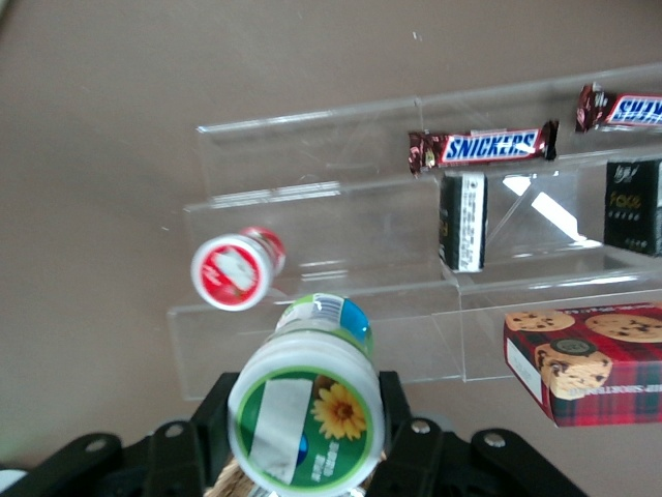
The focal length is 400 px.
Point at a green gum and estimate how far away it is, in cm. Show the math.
Location: (306, 415)
Edge pixels: (229, 395), (380, 395)
Span in pixels = 380 - 229 = 151 px
Actual span ≈ 5.0 cm
Distance = focal length * actual span / span in pixels = 400 * 5.0 / 151 = 13.2 cm
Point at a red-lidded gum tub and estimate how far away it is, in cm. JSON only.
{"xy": [235, 269], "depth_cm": 28.6}
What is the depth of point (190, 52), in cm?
42.7
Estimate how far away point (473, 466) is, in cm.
9.6
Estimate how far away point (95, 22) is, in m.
0.428
